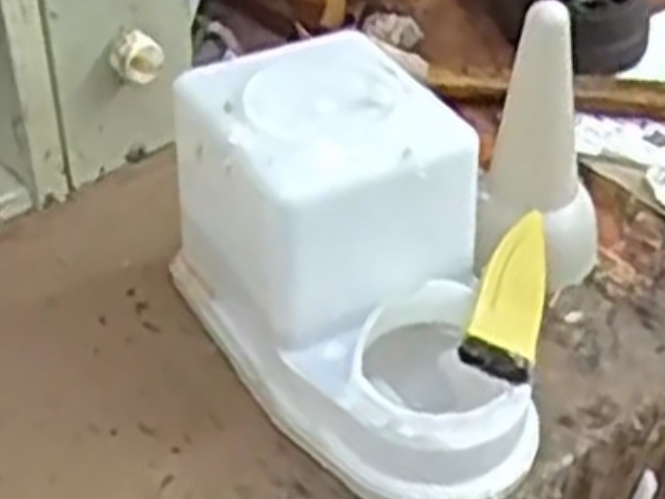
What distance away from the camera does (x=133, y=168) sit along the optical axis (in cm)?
71.4

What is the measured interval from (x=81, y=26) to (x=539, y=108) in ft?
0.772

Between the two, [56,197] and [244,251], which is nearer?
[244,251]

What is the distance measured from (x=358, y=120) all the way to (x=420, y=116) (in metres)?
0.026

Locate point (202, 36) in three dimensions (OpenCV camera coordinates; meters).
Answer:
(-0.084, -0.138, 0.830)

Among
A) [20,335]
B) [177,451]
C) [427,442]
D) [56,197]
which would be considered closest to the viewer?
[427,442]

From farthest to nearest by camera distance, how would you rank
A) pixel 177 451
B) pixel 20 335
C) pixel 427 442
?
pixel 20 335
pixel 177 451
pixel 427 442

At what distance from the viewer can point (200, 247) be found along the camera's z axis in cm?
60.6

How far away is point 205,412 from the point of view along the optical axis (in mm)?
567

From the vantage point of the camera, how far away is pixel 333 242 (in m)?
0.517

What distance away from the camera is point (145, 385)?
22.82 inches

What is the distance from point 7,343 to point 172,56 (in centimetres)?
18.8

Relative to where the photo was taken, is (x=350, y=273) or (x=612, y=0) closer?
(x=350, y=273)

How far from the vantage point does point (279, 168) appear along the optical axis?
513mm

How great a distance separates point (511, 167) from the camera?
2.039 ft

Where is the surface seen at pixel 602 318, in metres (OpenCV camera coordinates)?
(0.130, 0.033, 0.611)

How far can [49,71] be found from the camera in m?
0.651

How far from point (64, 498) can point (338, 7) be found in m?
0.400

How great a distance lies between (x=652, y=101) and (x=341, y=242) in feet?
0.936

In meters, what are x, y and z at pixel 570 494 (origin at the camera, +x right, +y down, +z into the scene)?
(0.104, 0.107, 0.555)

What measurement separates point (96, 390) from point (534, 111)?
0.784 feet

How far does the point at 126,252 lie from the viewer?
652 millimetres
